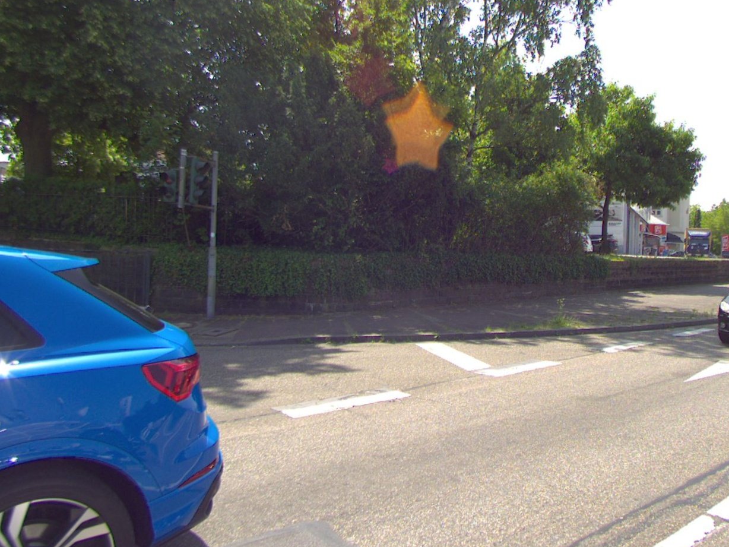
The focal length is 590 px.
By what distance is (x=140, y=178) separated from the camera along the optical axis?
13927 mm

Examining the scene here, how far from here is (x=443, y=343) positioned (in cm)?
1022

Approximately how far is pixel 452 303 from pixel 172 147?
7782 mm

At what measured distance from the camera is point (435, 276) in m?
15.5

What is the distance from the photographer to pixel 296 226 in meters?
15.7

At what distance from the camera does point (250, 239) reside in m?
14.2

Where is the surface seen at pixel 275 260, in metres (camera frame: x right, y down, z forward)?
(-1.98, -0.29, 13.51)

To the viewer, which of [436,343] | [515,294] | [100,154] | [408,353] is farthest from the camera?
[100,154]

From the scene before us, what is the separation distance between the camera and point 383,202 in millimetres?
14217

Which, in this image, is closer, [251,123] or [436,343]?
[436,343]

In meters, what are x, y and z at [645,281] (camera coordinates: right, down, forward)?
(11.39, 0.34, 23.09)

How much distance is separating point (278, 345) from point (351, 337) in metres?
1.31

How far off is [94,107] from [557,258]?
1397cm

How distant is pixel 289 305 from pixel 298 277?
65 centimetres

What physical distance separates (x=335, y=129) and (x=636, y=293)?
1229cm

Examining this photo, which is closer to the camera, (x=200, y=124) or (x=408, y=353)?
(x=408, y=353)

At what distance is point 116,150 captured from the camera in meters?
24.0

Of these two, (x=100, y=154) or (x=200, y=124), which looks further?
(x=100, y=154)

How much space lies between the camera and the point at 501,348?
958 cm

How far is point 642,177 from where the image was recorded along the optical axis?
78.8 feet

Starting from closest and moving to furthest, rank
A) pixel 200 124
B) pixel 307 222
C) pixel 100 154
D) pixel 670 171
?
pixel 200 124, pixel 307 222, pixel 670 171, pixel 100 154

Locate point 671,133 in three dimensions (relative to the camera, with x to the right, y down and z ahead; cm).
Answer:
(1277, -557, 2350)

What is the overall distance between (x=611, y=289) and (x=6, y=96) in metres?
19.2
